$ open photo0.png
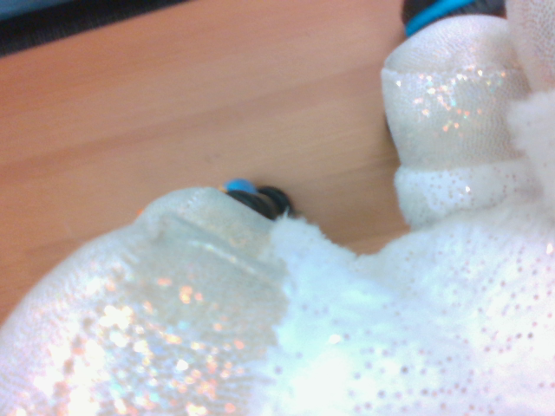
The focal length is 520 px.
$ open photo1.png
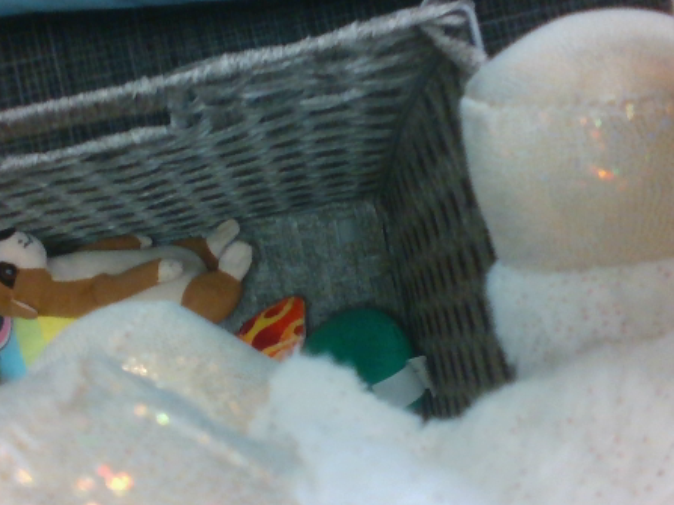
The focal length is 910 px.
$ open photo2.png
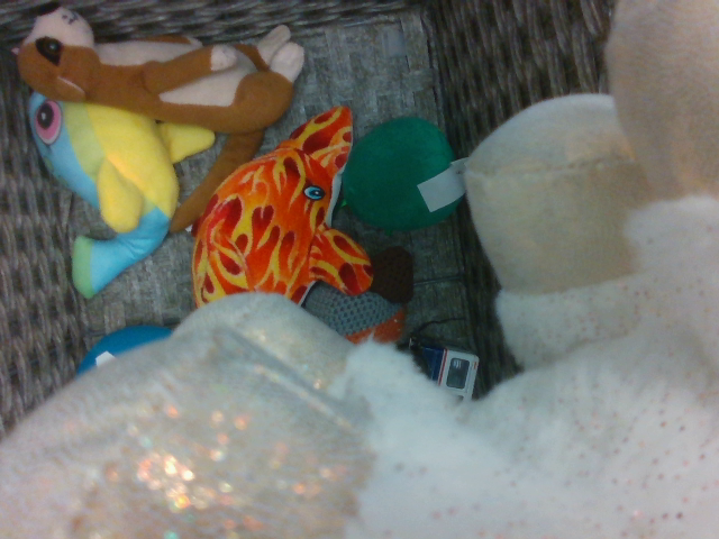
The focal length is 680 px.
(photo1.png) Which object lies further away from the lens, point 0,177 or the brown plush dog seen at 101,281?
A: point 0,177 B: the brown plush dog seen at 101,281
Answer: B: the brown plush dog seen at 101,281
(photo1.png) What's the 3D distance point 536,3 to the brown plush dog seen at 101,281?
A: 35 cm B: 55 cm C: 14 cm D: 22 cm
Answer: A: 35 cm
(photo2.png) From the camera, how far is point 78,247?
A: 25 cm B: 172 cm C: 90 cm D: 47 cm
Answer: D: 47 cm
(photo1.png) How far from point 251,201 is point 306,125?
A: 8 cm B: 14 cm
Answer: B: 14 cm
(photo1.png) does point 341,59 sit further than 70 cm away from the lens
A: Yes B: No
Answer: B: No
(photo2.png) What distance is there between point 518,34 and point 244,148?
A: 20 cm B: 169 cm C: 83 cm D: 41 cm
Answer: A: 20 cm
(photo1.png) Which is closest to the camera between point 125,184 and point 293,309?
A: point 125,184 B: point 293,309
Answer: A: point 125,184
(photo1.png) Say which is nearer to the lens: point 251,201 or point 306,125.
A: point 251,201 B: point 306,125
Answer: B: point 306,125
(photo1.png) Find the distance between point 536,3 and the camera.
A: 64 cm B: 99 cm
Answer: A: 64 cm
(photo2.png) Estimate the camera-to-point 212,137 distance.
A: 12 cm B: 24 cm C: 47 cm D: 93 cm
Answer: C: 47 cm
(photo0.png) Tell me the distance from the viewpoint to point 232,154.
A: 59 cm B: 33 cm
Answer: B: 33 cm
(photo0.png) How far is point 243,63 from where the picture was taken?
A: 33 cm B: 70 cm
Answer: A: 33 cm
